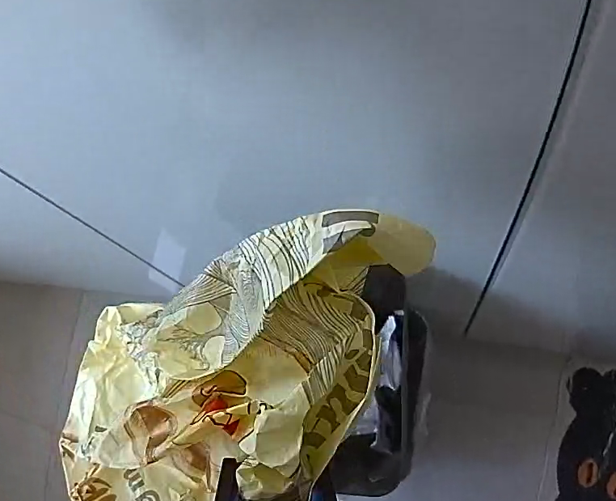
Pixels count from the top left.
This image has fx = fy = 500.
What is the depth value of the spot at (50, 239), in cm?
It's about 53 cm away.
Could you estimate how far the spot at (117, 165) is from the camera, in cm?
I'd estimate 33 cm.
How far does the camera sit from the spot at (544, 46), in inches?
Around 6 in.
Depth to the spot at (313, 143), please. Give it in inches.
The spot at (313, 143) sits about 11 in away.
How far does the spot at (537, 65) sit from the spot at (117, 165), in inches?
My estimate is 11 in.
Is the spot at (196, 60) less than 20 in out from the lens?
Yes
